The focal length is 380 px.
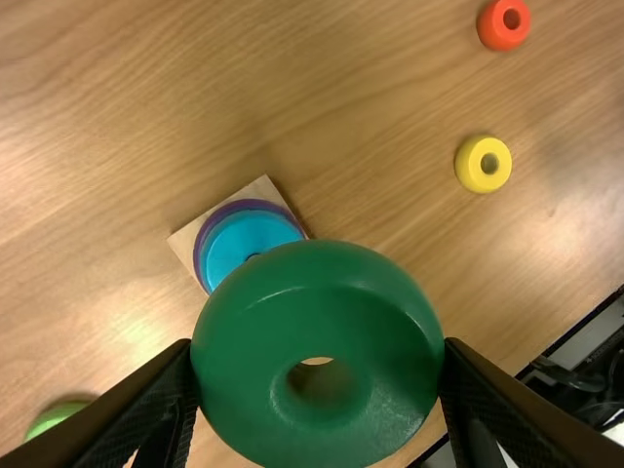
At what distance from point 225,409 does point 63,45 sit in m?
0.281

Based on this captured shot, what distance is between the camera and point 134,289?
0.903ft

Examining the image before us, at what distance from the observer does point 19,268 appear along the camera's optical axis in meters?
0.256

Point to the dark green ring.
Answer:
[317,429]

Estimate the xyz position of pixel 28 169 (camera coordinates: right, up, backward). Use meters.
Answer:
(-0.191, 0.042, -0.252)

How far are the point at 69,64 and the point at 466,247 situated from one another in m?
0.338

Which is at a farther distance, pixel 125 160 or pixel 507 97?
pixel 507 97

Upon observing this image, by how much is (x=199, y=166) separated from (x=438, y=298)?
0.755 feet

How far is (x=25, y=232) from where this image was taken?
10.03 inches

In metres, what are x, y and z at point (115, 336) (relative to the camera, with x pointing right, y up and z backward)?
(-0.145, -0.076, -0.274)

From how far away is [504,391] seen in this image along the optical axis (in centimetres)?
6.4

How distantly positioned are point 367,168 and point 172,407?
0.885 ft

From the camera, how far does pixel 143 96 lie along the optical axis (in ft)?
0.874

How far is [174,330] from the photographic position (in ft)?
0.933

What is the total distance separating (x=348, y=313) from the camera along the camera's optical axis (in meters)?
0.071

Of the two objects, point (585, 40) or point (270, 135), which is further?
point (585, 40)

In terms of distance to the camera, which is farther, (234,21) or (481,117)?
(481,117)

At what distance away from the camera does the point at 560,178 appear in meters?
0.364
